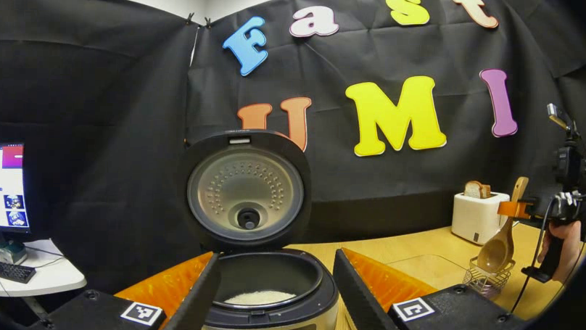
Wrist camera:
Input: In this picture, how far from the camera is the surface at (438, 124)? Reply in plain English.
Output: From the lens, the surface at (438, 124) is about 25.5 in away.
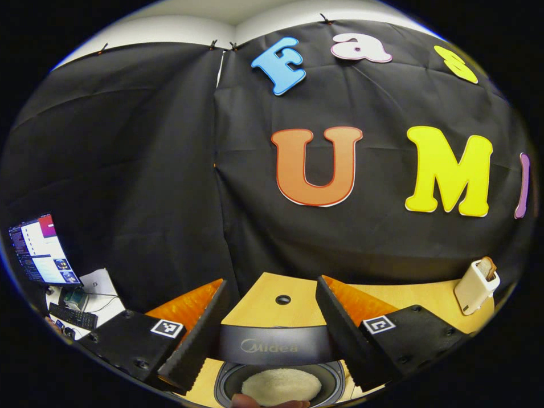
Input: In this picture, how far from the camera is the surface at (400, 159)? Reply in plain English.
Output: From the lens, the surface at (400, 159) is about 16.0 in away.
